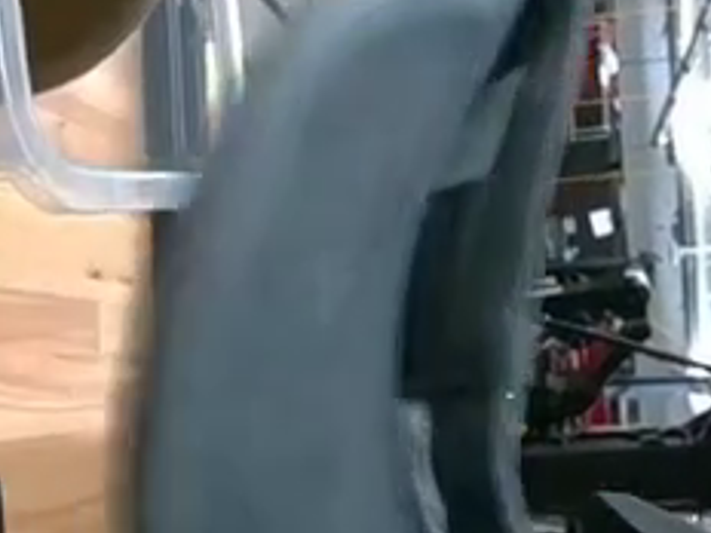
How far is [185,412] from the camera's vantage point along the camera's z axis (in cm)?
9.3

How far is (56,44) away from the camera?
29.8cm

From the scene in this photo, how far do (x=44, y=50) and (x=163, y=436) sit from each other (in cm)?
23.6

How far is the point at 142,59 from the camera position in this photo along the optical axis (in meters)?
0.701

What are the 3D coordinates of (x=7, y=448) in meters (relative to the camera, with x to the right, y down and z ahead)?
(-0.172, 0.090, 0.471)

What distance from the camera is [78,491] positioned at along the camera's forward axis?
0.537 metres

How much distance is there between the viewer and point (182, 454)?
9.3 centimetres

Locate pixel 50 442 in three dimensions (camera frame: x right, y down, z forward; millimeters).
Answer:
(-163, 94, 512)

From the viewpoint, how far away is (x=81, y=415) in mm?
551

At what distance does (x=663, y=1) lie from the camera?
5137mm

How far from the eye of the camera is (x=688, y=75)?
506.7cm

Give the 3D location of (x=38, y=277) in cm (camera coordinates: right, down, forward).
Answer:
(-17.0, 0.6, 52.0)

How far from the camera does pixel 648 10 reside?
16.947ft
